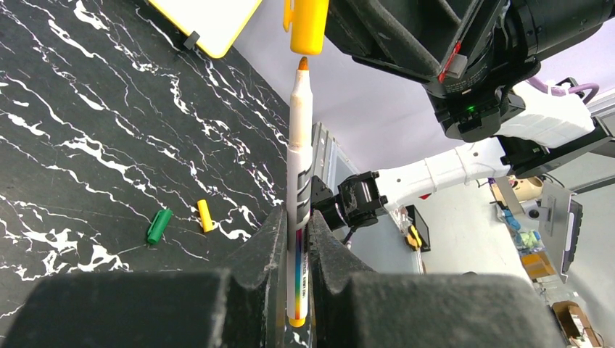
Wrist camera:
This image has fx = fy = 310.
Operator: Please report the distance between the lens and the pen @ [299, 145]. Use centimeters. Roughly is fine. Number only.
Robot: 12
Operator: Say the depth of pixel [364, 46]. Use centimeters. Roughly is fine. Number only.
Robot: 15
Operator: How far away does pixel [485, 170] sit from the point where this was shot? Use centimeters. Roughly is fine. Number only.
Robot: 46
Operator: What's the 3D distance the pen @ [299, 145] to pixel [364, 46]? Use centimeters. Roughly is fine. Number only.
Robot: 7
Operator: Need to know the nearer one: pixel [296, 92] or pixel [256, 30].
Robot: pixel [296, 92]
